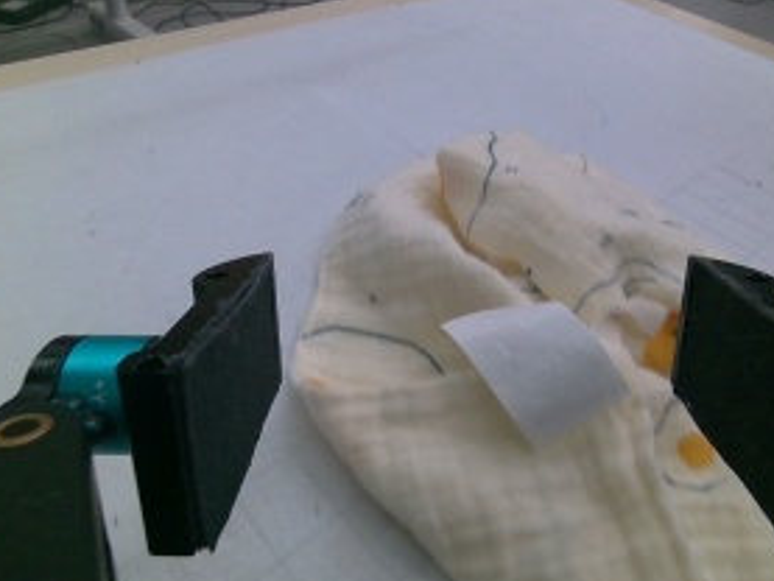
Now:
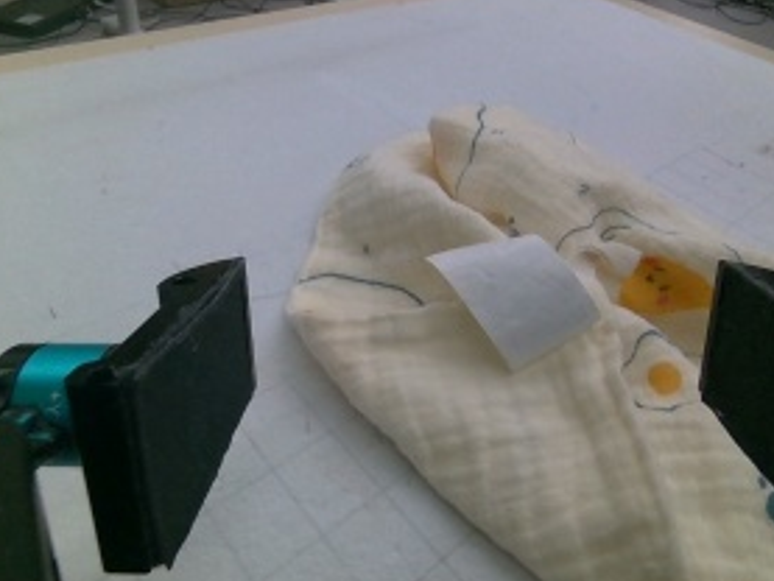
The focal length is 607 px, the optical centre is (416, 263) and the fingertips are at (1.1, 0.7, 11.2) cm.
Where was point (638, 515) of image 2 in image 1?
out of view
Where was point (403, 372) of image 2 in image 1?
[419, 454]
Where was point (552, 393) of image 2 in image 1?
[578, 474]
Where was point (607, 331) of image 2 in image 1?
[636, 406]
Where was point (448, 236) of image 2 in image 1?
[463, 294]
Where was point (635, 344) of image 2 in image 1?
[663, 412]
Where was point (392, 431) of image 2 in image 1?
[409, 521]
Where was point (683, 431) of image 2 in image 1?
[718, 515]
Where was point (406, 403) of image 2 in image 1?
[423, 490]
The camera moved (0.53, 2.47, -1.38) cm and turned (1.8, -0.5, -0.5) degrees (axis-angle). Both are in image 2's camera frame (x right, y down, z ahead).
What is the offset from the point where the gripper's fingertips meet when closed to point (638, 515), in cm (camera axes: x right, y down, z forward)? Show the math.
Same point in image 1: out of view, so can't triangulate
Estimated depth ≈ 14.4 cm
Right of the camera = (x − centre x) × depth / focal length = (638 − 416) × 14.4 / 607 = 5.3 cm
Down from the camera = (y − centre y) × depth / focal length = (515 − 263) × 14.4 / 607 = 6.0 cm
From the fingertips = (right, down, depth) − fingertips = (5.3, 6.0, 14.4) − (1.1, 0.7, 11.2) = (4.2, 5.3, 3.2) cm
Is that point where the fingertips would close? no
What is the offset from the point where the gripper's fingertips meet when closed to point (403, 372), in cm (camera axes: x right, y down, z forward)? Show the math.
Same point in image 1: (419, 454)
Lens distortion: small
With the camera's turn undone = (419, 454) rotated by (-1.8, 0.5, 0.5) degrees = (423, 475)
Parallax in y = 475 − 372 = 103 px
Pixels from centre = 475 − 263 = 212 px
Depth = (focal length × move down − pixels from centre × move ahead) / parallax = (607 × 2.47 − 212 × (-1.38)) / 103 = (1499.29 − (-292.56)) / 103 = 1791.85 / 103 = 17.4 cm
Right of the camera = (x − centre x) × depth / focal length = (403 − 416) × 17.4 / 607 = -0.4 cm
Down from the camera = (y − centre y) × depth / focal length = (372 − 263) × 17.4 / 607 = 3.1 cm
From the fingertips = (right, down, depth) − fingertips = (-0.4, 3.1, 17.4) − (1.1, 0.7, 11.2) = (-1.5, 2.4, 6.2) cm
Is that point where the fingertips would close? no
